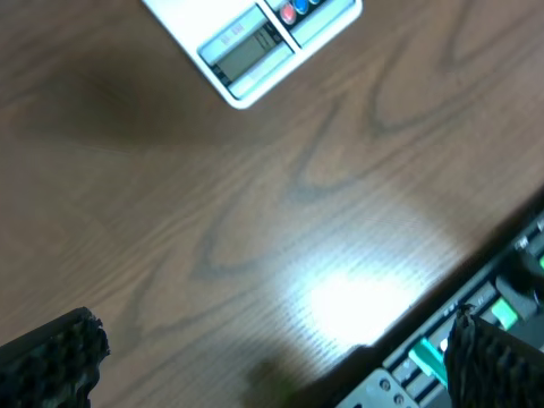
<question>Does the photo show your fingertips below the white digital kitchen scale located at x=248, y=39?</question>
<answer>yes</answer>
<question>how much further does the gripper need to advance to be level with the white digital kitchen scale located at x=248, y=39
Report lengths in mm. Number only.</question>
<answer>276</answer>
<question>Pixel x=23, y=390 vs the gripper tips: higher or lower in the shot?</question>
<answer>lower</answer>
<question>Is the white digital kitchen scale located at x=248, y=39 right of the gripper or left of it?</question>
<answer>left</answer>
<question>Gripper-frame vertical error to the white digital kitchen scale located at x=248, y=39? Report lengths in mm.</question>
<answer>up 61</answer>
